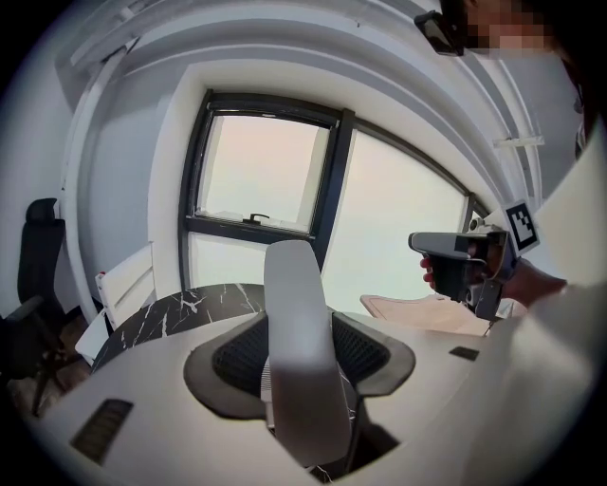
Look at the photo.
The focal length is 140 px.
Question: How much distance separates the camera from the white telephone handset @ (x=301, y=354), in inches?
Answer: I'd estimate 3.2 in.

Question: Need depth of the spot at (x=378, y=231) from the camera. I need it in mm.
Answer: About 1023 mm.

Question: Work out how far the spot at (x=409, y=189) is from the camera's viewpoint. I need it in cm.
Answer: 97.7 cm.

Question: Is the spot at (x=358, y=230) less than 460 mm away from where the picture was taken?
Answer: No.

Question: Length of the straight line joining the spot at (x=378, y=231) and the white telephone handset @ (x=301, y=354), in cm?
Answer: ~112.2 cm

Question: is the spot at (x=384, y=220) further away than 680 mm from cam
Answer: Yes.

